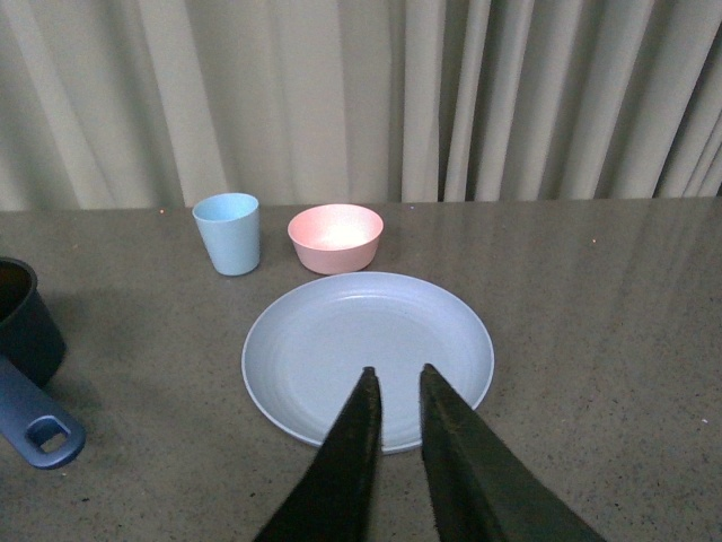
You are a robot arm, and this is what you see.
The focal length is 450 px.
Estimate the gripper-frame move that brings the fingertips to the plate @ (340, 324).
3.1 cm to the left / 20.2 cm down / 29.6 cm forward
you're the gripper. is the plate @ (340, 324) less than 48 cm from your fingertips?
yes
